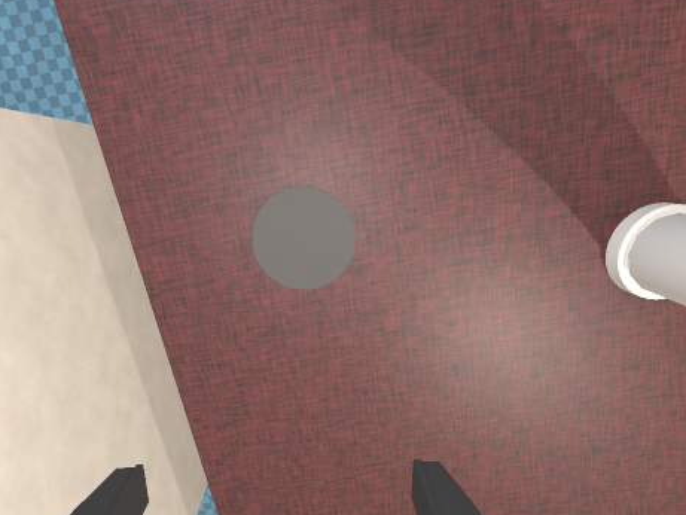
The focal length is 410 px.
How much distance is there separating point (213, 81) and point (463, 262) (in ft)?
0.930

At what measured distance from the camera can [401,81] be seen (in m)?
0.371

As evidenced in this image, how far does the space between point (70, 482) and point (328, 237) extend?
27.29 inches

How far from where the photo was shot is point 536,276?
41.6 centimetres

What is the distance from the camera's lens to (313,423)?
0.439 meters

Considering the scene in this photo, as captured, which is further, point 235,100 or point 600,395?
point 600,395

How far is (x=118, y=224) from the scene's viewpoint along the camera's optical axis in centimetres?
103.5

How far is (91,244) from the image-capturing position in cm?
89.8

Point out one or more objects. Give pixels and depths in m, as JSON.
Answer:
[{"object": "coaster", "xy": [304, 238], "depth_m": 0.391}]

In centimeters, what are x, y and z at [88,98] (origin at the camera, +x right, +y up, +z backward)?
(-22.4, 13.9, -35.8)

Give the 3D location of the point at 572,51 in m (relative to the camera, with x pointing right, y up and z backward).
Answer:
(0.194, 0.174, -0.375)

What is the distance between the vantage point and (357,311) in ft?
1.359

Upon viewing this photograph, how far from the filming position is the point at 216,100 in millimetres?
365

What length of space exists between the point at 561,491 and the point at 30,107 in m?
1.536

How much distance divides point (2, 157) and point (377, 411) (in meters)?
0.758

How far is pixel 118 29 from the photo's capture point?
1.145 ft
